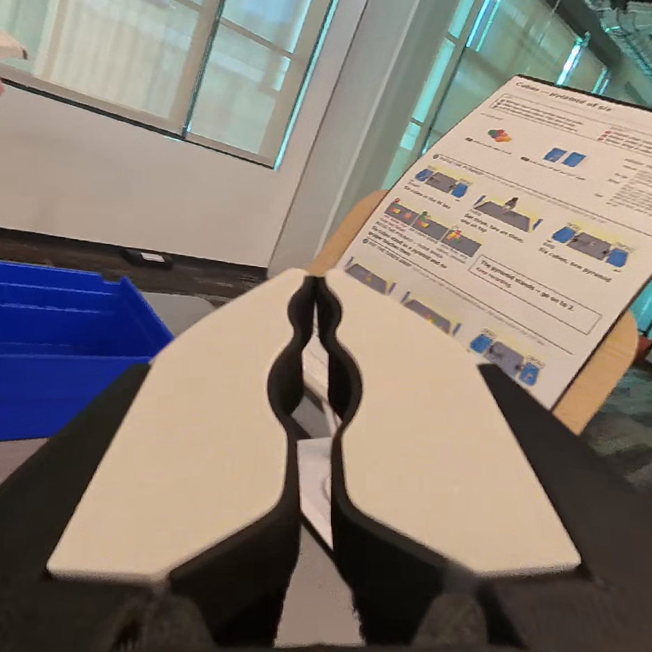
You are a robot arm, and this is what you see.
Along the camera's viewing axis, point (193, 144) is 3.3 m out.
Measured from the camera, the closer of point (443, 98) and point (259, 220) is point (259, 220).
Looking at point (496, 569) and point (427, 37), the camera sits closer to point (496, 569).
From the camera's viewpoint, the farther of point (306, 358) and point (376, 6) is point (376, 6).
